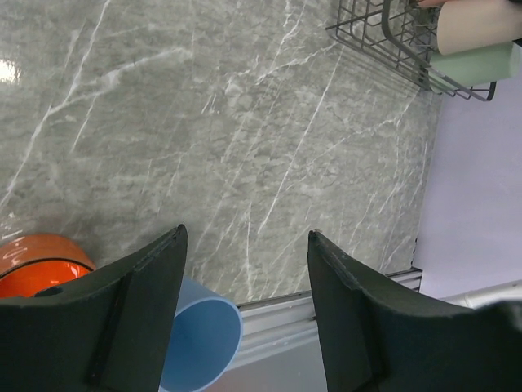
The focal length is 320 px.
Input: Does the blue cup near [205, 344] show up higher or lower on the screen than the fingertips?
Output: Lower
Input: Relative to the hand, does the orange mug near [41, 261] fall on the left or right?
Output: Left
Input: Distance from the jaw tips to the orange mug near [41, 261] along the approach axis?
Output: 2.3 centimetres
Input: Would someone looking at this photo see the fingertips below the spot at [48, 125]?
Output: Yes
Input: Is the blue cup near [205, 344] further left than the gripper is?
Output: Yes
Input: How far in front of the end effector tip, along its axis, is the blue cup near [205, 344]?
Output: 0.5 centimetres
